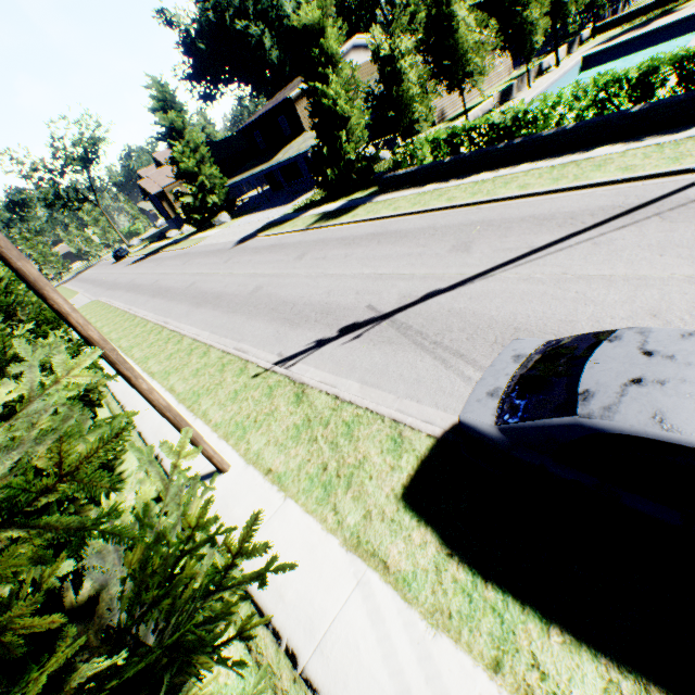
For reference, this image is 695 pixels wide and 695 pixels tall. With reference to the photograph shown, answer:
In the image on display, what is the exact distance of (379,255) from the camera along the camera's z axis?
39.1 feet

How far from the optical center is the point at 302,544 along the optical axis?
468 cm

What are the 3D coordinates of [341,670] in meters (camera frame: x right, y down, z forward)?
(-0.06, 3.21, 3.46)

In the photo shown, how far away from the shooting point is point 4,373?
5.68 m

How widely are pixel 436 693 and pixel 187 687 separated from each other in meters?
2.17

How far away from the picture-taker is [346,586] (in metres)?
4.04

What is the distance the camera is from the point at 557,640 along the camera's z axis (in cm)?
301

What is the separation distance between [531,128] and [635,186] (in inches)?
238

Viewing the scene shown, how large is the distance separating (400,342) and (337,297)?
12.4ft

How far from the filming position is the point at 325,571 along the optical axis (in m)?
4.27

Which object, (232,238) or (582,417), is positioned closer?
(582,417)

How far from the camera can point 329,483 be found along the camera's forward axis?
5.26 m

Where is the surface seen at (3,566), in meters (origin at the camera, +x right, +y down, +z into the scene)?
(-1.56, 0.99, 1.58)

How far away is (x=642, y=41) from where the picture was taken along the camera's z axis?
24344mm

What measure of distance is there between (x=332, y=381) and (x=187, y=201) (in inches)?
1483

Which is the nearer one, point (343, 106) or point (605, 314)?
point (605, 314)

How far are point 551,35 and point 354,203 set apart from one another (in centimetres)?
4644

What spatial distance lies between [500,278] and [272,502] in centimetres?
656

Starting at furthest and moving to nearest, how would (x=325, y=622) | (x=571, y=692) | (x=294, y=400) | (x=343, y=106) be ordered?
(x=343, y=106)
(x=294, y=400)
(x=325, y=622)
(x=571, y=692)

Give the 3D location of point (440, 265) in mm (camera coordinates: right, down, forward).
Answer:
(2545, -2247, 9523)

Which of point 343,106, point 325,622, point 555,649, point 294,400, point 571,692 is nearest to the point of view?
point 571,692

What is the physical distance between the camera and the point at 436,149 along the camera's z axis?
15.8 meters

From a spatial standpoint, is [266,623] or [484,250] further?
[484,250]
